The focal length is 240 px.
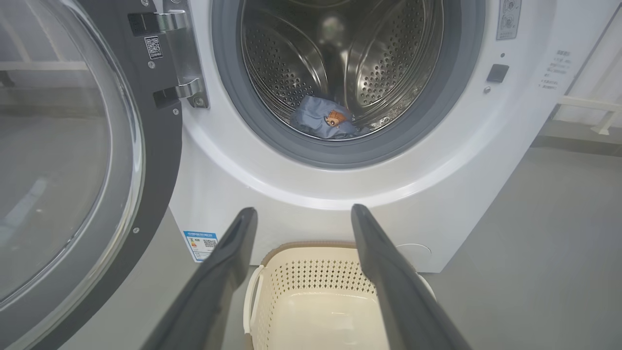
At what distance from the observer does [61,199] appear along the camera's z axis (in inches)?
7.32

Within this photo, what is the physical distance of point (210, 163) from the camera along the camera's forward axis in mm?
354

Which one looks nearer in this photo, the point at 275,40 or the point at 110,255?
the point at 110,255

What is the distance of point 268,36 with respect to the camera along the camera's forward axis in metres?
0.519

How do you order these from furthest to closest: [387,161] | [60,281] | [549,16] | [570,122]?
1. [570,122]
2. [387,161]
3. [549,16]
4. [60,281]

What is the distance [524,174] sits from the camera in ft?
2.956

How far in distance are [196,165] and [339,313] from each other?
0.396m

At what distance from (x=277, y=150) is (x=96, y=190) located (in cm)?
21.7

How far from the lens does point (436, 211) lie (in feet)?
1.346

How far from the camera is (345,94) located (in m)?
0.609

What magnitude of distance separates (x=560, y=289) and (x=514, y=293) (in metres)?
0.124

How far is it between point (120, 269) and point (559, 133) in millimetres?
1705

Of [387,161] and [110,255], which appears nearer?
[110,255]

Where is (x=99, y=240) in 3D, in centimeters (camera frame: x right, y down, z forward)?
(-16.8, 5.5, 18.1)

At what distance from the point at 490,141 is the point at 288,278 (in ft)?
1.396

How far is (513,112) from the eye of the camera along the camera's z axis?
30.1 centimetres

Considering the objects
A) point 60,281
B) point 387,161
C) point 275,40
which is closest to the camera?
point 60,281

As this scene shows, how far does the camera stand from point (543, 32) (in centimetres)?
24.8

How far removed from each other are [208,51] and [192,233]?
339mm

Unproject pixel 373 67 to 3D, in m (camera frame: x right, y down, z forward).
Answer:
(0.156, -0.254, 0.574)

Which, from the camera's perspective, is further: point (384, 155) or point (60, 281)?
point (384, 155)

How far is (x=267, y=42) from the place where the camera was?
0.519m

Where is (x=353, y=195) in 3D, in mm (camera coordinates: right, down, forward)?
(74, 43, 411)
